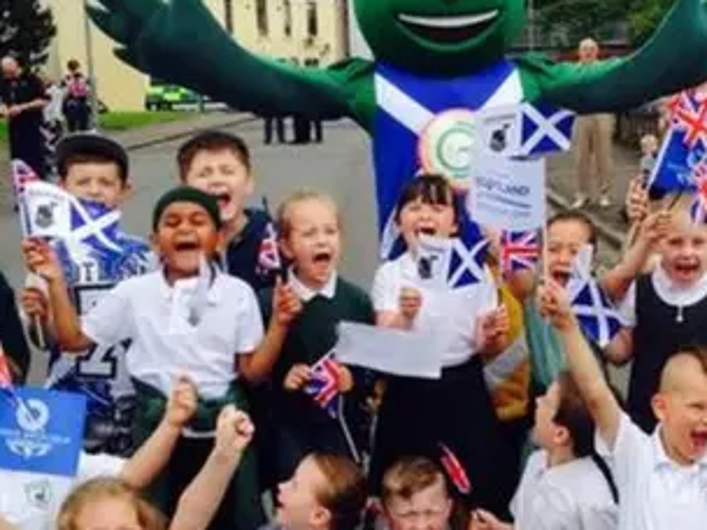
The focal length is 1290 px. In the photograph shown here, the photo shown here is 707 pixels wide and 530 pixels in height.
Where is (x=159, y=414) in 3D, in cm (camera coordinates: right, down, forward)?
(-58, 45, 392)

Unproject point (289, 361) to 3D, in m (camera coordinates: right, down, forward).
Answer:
(-0.20, 0.30, 4.11)

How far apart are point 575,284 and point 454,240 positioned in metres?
0.41

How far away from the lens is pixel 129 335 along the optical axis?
399cm

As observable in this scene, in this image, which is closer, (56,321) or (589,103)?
(56,321)

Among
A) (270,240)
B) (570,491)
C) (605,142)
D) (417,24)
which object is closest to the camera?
(570,491)

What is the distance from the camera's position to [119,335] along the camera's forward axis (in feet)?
13.1

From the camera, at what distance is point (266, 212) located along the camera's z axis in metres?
4.64

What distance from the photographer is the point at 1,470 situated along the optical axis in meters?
3.18

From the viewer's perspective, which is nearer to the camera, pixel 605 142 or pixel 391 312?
pixel 391 312

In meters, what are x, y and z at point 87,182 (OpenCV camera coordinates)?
(-0.88, -0.28, 4.39)

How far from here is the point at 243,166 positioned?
4504mm

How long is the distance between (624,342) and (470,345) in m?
0.51

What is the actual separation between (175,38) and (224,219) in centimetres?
115

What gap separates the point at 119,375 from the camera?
4.17 metres

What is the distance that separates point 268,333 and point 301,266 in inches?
10.7

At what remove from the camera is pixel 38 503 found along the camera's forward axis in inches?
139

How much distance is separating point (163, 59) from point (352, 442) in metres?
1.91

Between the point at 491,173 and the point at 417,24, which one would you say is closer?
the point at 491,173

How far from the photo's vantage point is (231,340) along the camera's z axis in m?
3.95

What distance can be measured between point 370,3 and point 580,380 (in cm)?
233

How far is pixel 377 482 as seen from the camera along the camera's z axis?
419cm

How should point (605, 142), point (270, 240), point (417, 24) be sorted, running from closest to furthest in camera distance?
point (270, 240), point (417, 24), point (605, 142)
